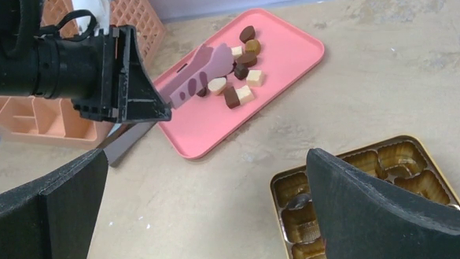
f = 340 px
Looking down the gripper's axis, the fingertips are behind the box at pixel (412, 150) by 13.7 centimetres.
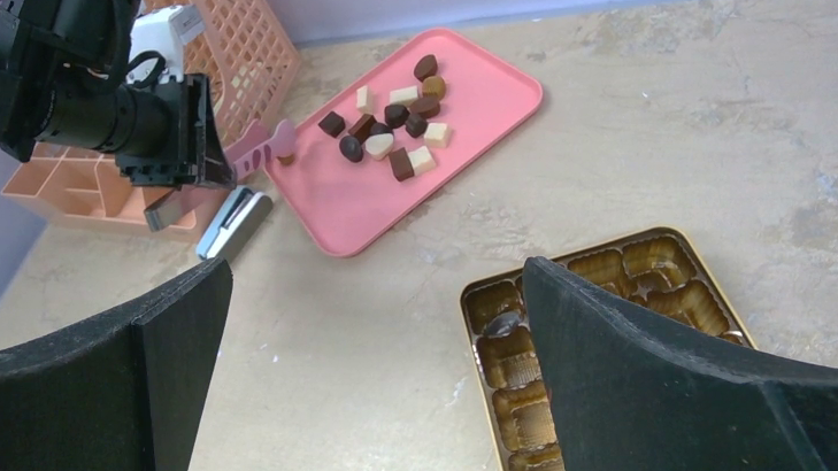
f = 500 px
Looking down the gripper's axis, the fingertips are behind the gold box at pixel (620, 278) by 12.5 centimetres.
